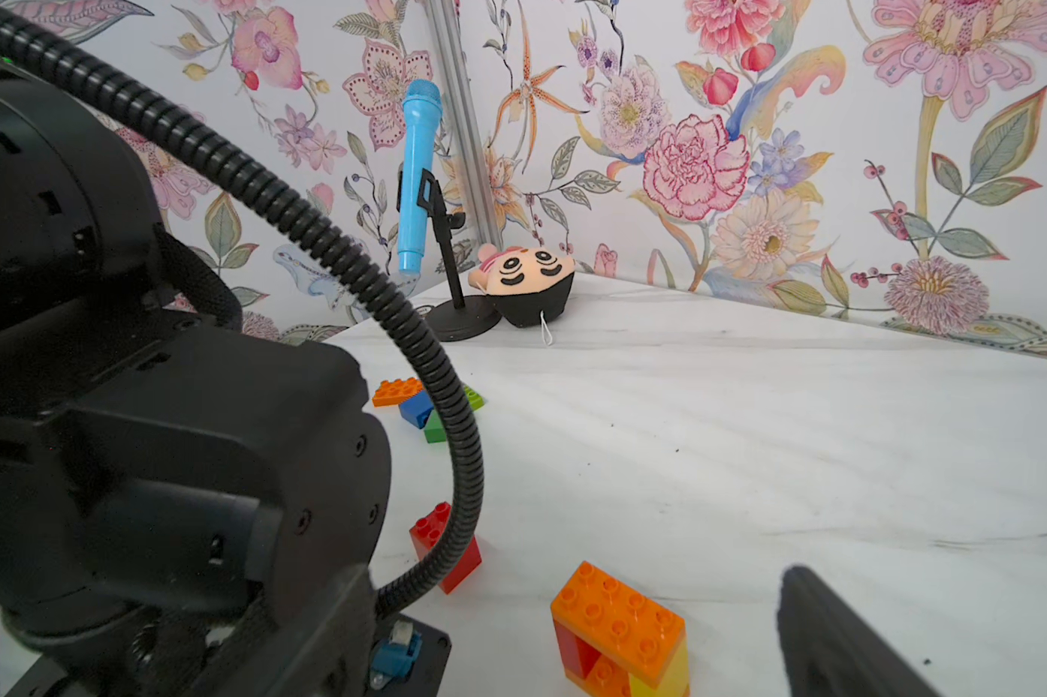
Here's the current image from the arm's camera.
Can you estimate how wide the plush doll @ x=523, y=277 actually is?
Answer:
8.8 centimeters
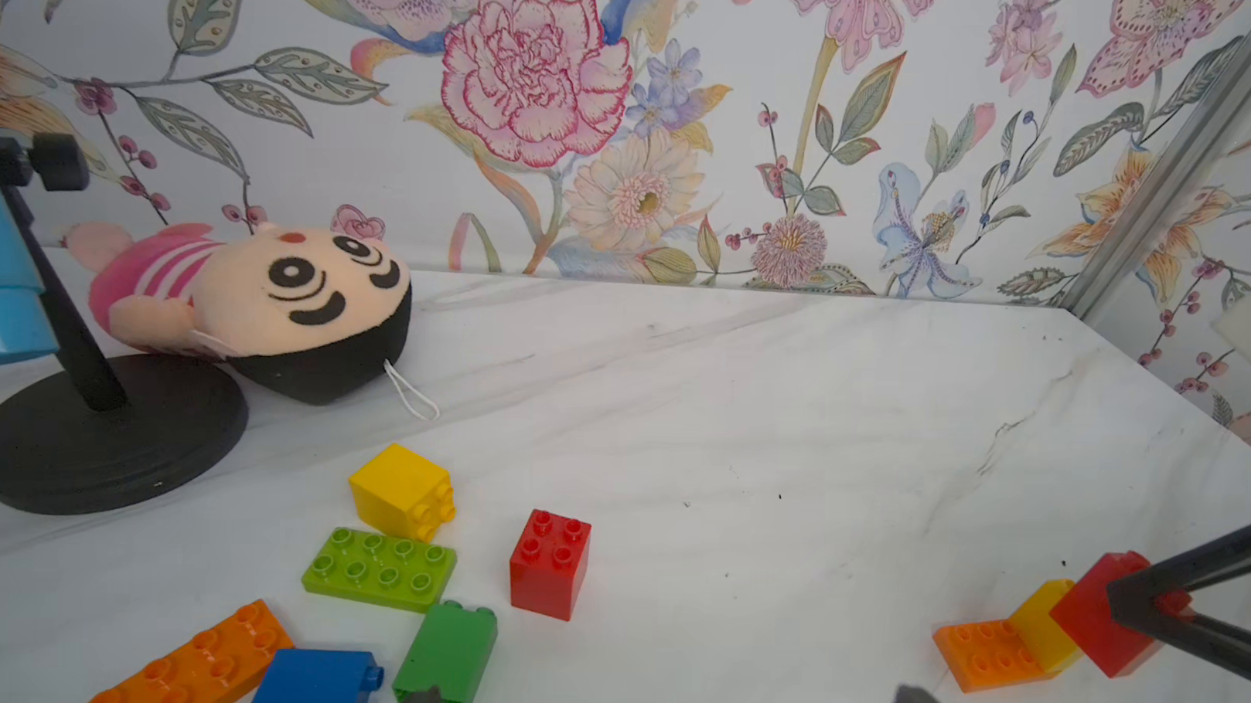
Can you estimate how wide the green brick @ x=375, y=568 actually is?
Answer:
3.2 centimeters
